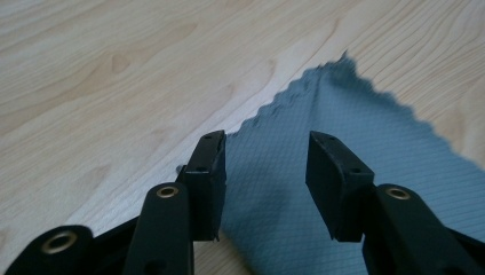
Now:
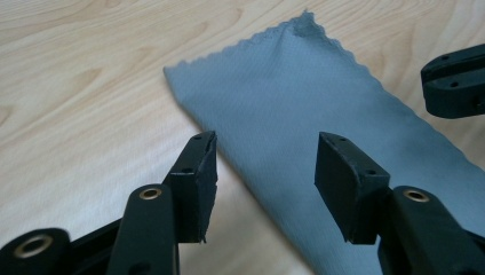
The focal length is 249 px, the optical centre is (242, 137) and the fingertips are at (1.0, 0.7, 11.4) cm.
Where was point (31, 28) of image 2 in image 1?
[29, 111]
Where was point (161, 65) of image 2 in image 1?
[181, 154]
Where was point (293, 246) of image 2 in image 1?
out of view
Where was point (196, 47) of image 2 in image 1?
[220, 122]
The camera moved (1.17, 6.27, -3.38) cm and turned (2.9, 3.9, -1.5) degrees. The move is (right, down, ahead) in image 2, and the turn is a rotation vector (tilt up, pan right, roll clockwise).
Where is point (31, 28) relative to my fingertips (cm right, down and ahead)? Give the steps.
In image 1: (29, 111)
Lens distortion: small
Corrected for the turn = (29, 111) rotated by (-2.9, -3.9, 1.5) degrees = (0, 116)
Parallax in y = 116 - 28 = 88 px
Pixels from centre = 116 - 137 = -21 px
Depth = (focal length * move down - pixels from centre * move ahead) / parallax = (249 * 6.27 - (-21) * (-3.38)) / 88 = (1561.23 - 70.98) / 88 = 1490.25 / 88 = 16.9 cm
Right of the camera ≈ -14.5 cm
Down from the camera ≈ -7.5 cm
Offset = (right, down, depth) - fingertips = (-14.5, -7.5, 16.9) - (1.0, 0.7, 11.4) = (-15.5, -8.2, 5.5) cm
If I closed now, would that point be between the fingertips? no
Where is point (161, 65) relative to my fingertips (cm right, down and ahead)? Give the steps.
In image 1: (181, 154)
Lens distortion: small
Corrected for the turn = (181, 154) rotated by (-2.9, -3.9, 1.5) degrees = (162, 165)
Parallax in y = 165 - 65 = 100 px
Pixels from centre = 165 - 137 = 28 px
Depth = (focal length * move down - pixels from centre * move ahead) / parallax = (249 * 6.27 - 28 * (-3.38)) / 100 = (1561.23 - (-94.64)) / 100 = 1655.87 / 100 = 16.6 cm
Right of the camera = (x - centre x) * depth / focal length = (161 - 242) * 16.6 / 249 = -5.4 cm
Down from the camera = (y - centre y) * depth / focal length = (65 - 137) * 16.6 / 249 = -4.8 cm
Offset = (right, down, depth) - fingertips = (-5.4, -4.8, 16.6) - (1.0, 0.7, 11.4) = (-6.4, -5.5, 5.2) cm
If I closed now, would that point be between the fingertips? no
